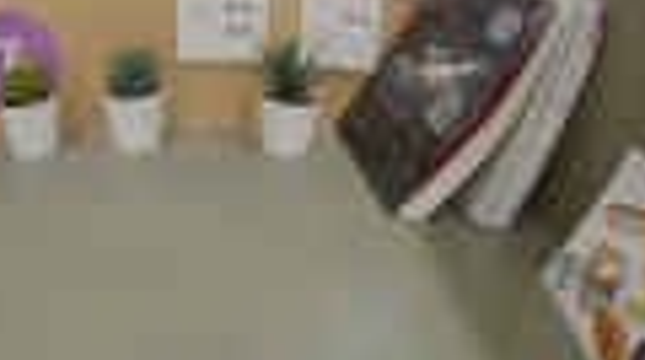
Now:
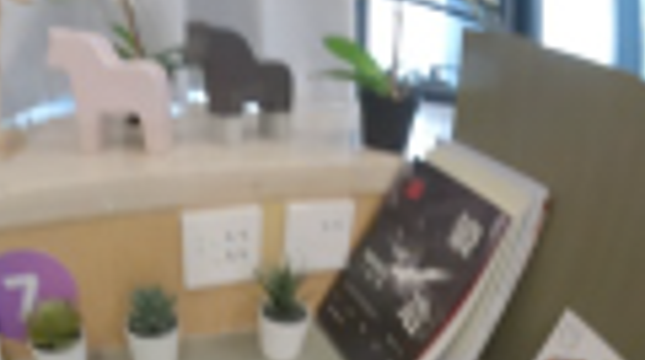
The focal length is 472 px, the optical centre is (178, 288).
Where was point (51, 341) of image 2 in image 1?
[18, 98]
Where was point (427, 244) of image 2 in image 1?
[463, 39]
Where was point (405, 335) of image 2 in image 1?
[432, 133]
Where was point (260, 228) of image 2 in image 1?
[268, 4]
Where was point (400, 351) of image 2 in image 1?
[424, 153]
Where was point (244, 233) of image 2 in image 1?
[249, 7]
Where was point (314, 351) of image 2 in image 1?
[323, 150]
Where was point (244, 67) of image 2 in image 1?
out of view
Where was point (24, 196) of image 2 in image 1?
out of view
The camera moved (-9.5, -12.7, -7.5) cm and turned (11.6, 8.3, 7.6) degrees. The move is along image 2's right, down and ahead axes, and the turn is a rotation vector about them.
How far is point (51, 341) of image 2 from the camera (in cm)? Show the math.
Same point in image 1: (18, 98)
Lens distortion: too large to triangulate
Depth by eye ≈ 48.5 cm
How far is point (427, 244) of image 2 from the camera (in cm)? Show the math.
Same point in image 1: (463, 39)
Lens distortion: too large to triangulate
Depth by eye ≈ 45.2 cm
